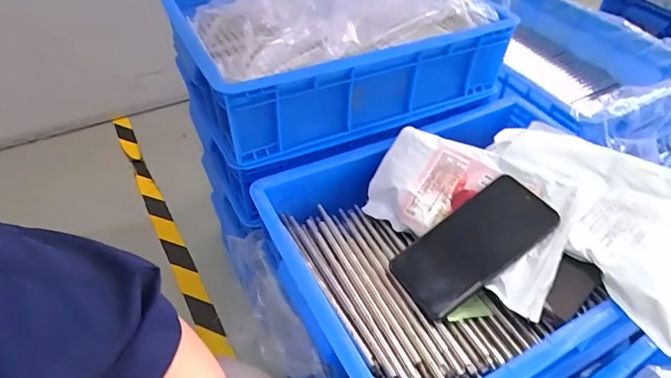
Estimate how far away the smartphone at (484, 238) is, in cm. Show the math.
Edges: (409, 295), (536, 195)
Physical size parallel to the image plane ≈ 16.1 cm
Size in pixels = √((536 - 409)² + (295 - 195)²) = 162 px
Focal length ≈ 440 px
Distance = focal length × physical size / size in pixels = 440 × 16.1 / 162 = 43.7 cm
